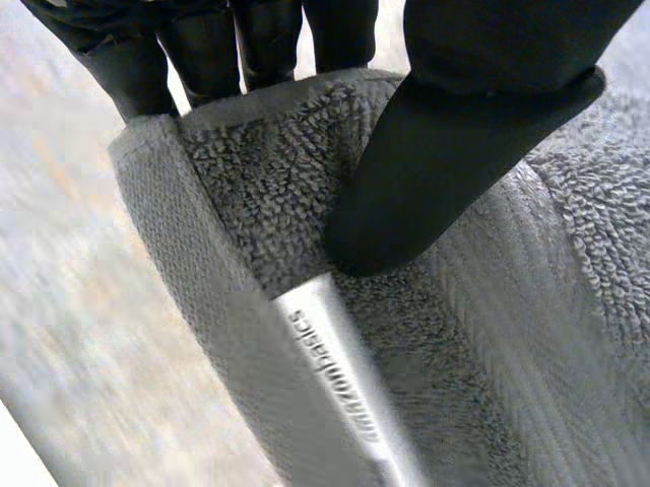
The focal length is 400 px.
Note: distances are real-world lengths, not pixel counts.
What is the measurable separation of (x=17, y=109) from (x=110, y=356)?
394mm

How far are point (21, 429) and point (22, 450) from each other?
0.034 m

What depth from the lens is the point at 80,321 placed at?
58.7 centimetres

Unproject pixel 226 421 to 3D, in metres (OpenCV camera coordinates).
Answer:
(-0.155, 0.273, 0.620)

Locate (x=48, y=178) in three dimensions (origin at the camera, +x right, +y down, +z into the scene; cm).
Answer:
(-41.5, -10.3, 59.0)

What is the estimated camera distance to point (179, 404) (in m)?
0.607

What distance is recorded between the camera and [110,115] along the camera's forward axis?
2.011 feet

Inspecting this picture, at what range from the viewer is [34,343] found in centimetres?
57.2

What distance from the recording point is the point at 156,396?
23.66 inches

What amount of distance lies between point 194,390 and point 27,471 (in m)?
0.225

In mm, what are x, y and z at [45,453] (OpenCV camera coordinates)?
(-400, 295, 564)

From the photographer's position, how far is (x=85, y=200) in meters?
0.599

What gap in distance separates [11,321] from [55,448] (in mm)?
194

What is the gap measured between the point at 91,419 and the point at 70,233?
27.7 centimetres

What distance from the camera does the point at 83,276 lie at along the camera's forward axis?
0.592m

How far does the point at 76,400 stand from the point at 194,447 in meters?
0.186

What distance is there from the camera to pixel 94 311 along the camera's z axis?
0.592 m

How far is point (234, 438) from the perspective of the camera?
2.033 feet
